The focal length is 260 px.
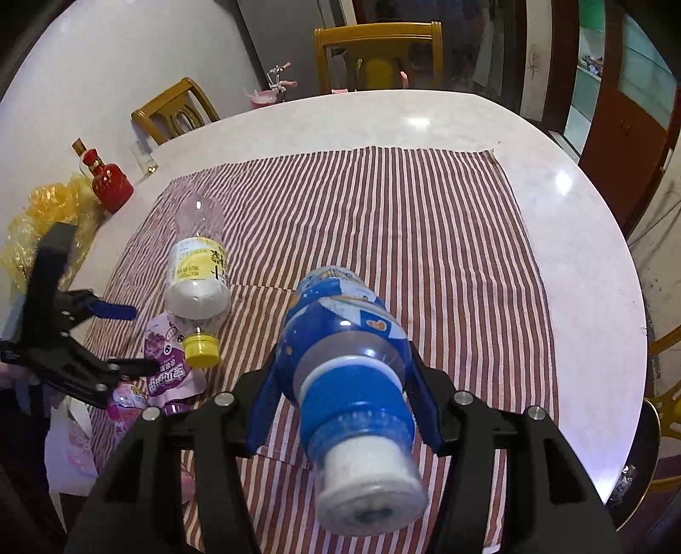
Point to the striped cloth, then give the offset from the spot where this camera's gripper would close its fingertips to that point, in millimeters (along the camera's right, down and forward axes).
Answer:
[404, 213], offset (62, -109, 135)

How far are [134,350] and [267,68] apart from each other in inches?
74.70

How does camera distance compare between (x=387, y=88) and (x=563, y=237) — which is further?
(x=387, y=88)

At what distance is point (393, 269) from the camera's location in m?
0.23

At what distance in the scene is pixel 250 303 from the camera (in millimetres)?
232

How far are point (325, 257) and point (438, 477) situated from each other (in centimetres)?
21.1

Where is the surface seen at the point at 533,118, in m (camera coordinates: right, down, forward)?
(1.910, -1.661, 1.723)

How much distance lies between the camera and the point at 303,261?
0.25 meters

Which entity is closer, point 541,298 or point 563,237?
point 541,298

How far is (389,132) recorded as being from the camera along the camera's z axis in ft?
1.21

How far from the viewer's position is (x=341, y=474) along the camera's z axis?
50 millimetres

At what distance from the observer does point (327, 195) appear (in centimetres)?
30.0

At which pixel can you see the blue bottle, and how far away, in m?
[341,341], 0.087 m

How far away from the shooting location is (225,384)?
0.634ft

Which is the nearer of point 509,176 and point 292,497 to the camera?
point 292,497

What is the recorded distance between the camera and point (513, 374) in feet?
0.53

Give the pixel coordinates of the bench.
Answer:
[574, 256]

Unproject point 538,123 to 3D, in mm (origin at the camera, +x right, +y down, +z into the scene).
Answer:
(1972, -1617, 1737)

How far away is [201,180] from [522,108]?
284.8 cm

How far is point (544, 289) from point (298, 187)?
0.995 feet
